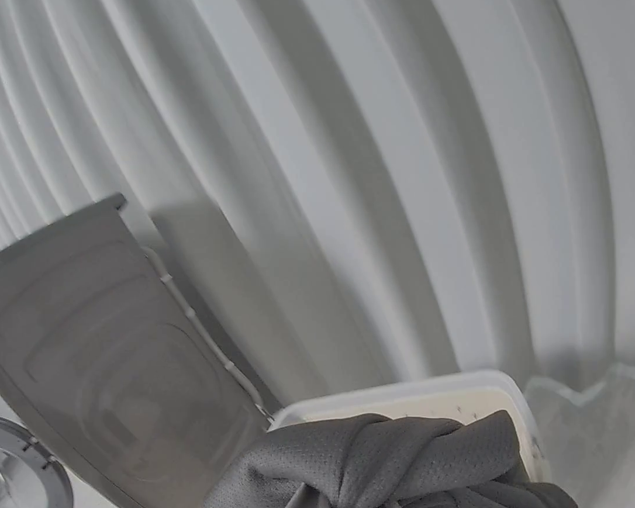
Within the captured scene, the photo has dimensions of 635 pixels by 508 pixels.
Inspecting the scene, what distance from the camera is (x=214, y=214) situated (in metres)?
0.769

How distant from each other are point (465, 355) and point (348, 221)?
41.7 centimetres

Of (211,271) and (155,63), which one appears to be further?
(211,271)

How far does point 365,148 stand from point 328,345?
46.4 cm

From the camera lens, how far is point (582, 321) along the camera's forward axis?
1.517 feet

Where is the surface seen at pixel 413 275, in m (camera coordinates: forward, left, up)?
(0.612, -0.199, -0.040)

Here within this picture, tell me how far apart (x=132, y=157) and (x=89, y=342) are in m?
0.461

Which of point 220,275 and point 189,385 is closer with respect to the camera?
point 189,385

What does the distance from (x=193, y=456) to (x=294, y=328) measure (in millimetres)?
368

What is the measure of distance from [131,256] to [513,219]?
771 millimetres

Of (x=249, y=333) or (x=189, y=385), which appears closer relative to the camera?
(x=189, y=385)

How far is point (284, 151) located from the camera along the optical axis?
2.132 feet

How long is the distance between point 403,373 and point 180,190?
2.406ft

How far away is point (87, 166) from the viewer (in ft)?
2.528

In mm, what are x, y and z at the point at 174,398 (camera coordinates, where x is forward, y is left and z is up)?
(547, 302, -288)

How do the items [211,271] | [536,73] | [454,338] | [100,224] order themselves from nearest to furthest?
[536,73]
[100,224]
[454,338]
[211,271]

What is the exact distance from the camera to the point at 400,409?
1.328ft

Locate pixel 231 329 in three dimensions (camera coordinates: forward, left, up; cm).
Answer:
(79.4, 23.7, -20.1)

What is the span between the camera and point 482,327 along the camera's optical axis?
0.544 meters

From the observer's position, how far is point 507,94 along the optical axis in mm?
424

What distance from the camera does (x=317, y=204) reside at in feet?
2.146

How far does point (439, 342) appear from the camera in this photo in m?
0.651

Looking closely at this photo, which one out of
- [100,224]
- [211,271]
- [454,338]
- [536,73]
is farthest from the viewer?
[211,271]
